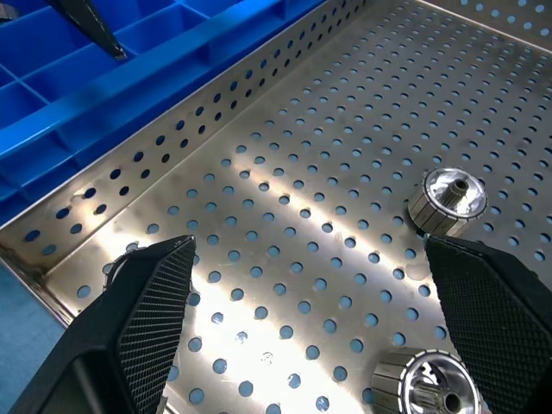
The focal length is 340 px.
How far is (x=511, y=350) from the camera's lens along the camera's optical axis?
0.215ft

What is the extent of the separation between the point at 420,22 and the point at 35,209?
375mm

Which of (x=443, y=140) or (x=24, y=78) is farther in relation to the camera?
(x=443, y=140)

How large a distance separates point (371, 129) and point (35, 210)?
21.8 centimetres

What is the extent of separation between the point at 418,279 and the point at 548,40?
0.311 metres

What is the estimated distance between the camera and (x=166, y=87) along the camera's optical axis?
0.193 meters

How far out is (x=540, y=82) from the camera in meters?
0.306

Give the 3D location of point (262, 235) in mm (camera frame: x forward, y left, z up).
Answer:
(202, 4, -17)

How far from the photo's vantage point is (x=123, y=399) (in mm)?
59

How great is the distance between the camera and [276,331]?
17.3 centimetres

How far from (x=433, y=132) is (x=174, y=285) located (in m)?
0.245

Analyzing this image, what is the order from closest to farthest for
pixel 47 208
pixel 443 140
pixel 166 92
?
pixel 47 208
pixel 166 92
pixel 443 140

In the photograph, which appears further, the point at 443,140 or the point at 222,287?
the point at 443,140

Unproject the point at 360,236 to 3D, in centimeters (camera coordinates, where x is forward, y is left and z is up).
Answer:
(20.6, -5.5, -1.8)

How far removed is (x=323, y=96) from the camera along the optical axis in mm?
272

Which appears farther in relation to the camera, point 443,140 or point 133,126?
point 443,140

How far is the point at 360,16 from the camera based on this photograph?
0.341 meters

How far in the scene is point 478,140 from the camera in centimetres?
26.0

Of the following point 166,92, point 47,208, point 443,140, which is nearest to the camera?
point 47,208

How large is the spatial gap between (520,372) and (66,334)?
8.3 cm

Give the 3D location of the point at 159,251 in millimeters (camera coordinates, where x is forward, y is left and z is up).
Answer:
(82, 26, -11)

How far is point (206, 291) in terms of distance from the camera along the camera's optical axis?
0.596ft
